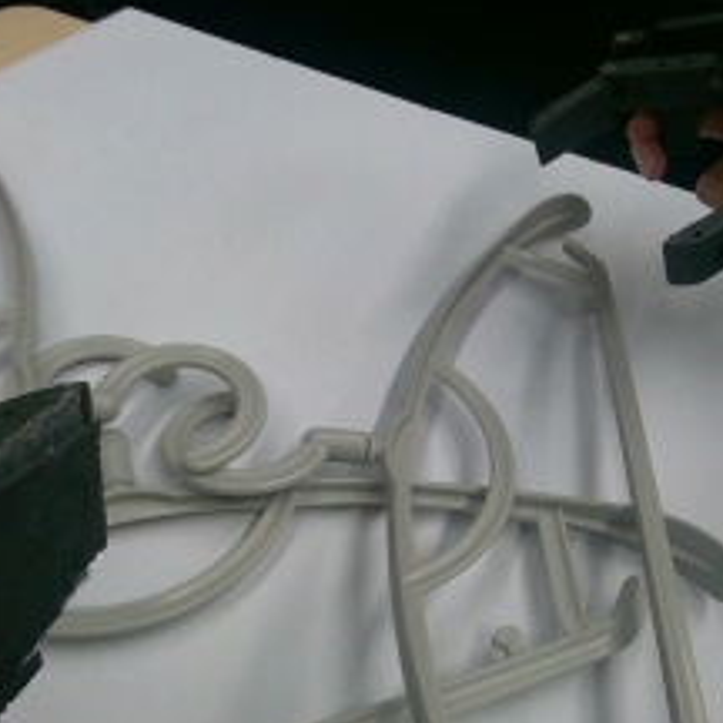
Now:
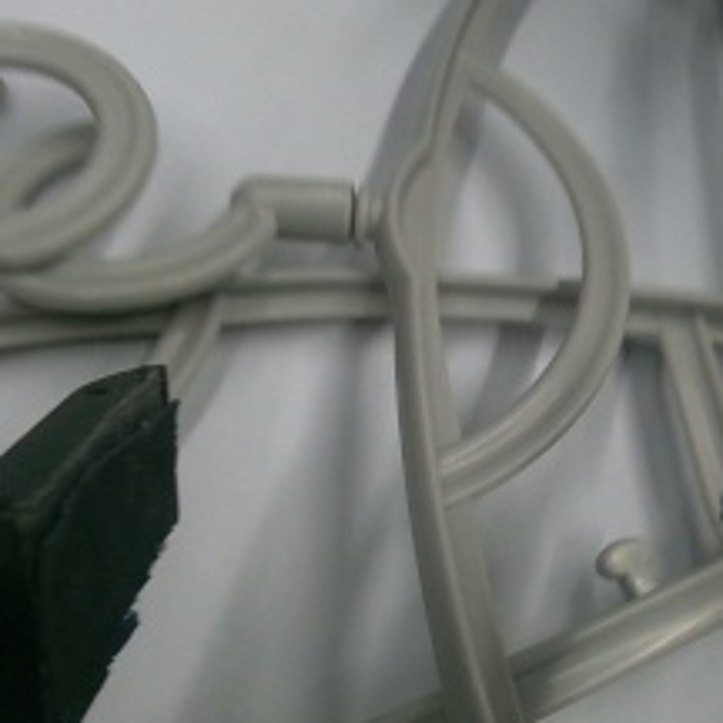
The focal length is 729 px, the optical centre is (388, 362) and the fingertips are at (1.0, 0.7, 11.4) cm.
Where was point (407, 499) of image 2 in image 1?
[391, 599]
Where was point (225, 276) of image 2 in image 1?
[298, 480]
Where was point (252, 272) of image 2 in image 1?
[312, 478]
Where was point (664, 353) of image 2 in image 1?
[539, 529]
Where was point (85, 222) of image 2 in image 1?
[233, 450]
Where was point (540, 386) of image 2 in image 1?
[463, 538]
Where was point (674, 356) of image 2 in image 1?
[544, 530]
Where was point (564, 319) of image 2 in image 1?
[481, 507]
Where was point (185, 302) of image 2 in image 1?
[277, 493]
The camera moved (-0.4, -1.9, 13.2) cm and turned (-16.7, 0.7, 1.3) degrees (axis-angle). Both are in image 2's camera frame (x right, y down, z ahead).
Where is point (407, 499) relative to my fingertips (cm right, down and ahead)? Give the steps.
Match in image 1: (391, 599)
Lens distortion: small
Without the rotation = (391, 599) rotated by (16.7, -0.7, -1.3) degrees = (385, 379)
Shift in y = 379 - 499 = -120 px
Pixels from centre = 379 - 362 = 17 px
Depth = (focal length * move down - pixels from centre * move ahead) / shift = (729 * (-1.9) - 17 * 13.2) / (-120) = (-1385.1 - 224.4) / (-120) = -1609.5 / (-120) = 13.4 cm
Right of the camera = (x - centre x) * depth / focal length = (407 - 388) * 13.4 / 729 = 0.3 cm
Down from the camera = (y - centre y) * depth / focal length = (499 - 362) * 13.4 / 729 = 2.5 cm
From the fingertips = (right, down, depth) - fingertips = (0.3, 2.5, 13.4) - (1.0, 0.7, 11.4) = (-0.7, 1.8, 2.0) cm
Between the fingers? no
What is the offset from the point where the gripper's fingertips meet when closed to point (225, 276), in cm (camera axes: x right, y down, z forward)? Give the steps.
Match in image 1: (298, 480)
Lens distortion: small
Without the rotation = (298, 480) rotated by (16.7, -0.7, -1.3) degrees = (290, 268)
Shift in x = 290 - 225 = 65 px
Pixels from centre = 290 - 388 = -98 px
Depth = (focal length * move right - pixels from centre * move ahead) / shift = (729 * (-0.4) - (-98) * 13.2) / 65 = (-291.6 - (-1293.6)) / 65 = 1002 / 65 = 15.4 cm
Right of the camera = (x - centre x) * depth / focal length = (225 - 388) * 15.4 / 729 = -3.4 cm
Down from the camera = (y - centre y) * depth / focal length = (276 - 362) * 15.4 / 729 = -1.8 cm
From the fingertips = (right, down, depth) - fingertips = (-3.4, -1.8, 15.4) - (1.0, 0.7, 11.4) = (-4.4, -2.5, 4.0) cm
Between the fingers? no
